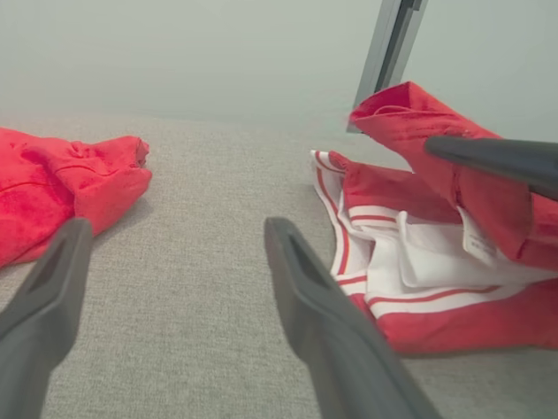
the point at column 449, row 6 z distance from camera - 746 millimeters
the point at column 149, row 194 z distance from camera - 319 millimeters
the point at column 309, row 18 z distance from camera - 729 millimeters
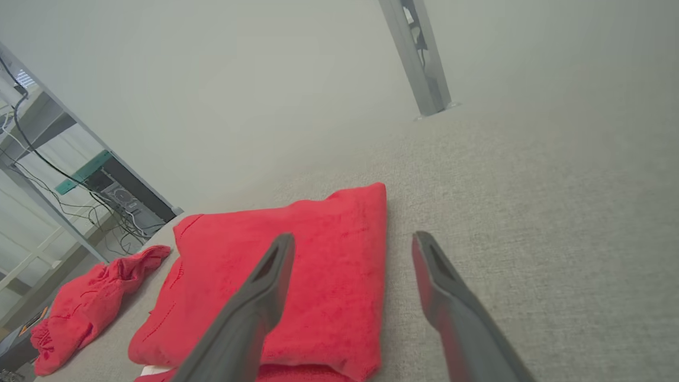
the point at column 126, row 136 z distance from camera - 931 millimeters
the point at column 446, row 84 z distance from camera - 618 millimeters
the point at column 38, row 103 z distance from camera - 954 millimeters
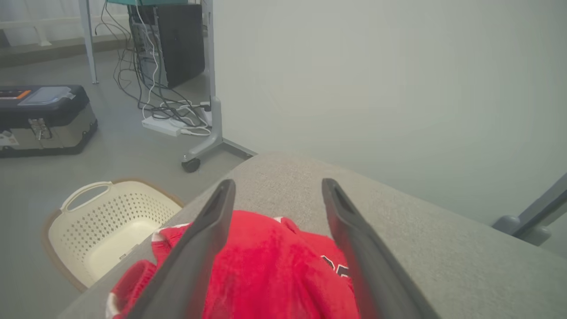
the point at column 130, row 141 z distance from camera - 924 millimeters
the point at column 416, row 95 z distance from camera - 487 millimeters
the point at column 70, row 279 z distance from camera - 359 millimeters
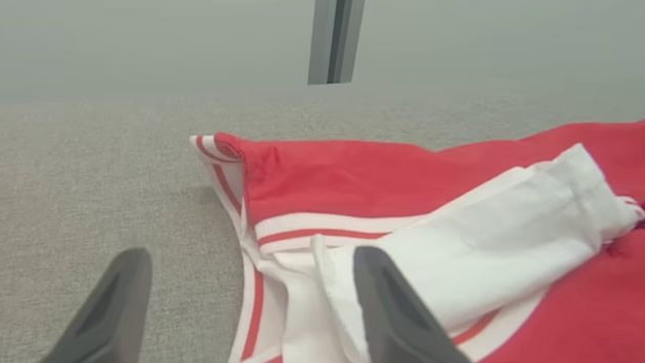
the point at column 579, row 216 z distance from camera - 196 millimeters
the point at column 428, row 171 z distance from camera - 249 millimeters
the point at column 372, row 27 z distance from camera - 732 millimeters
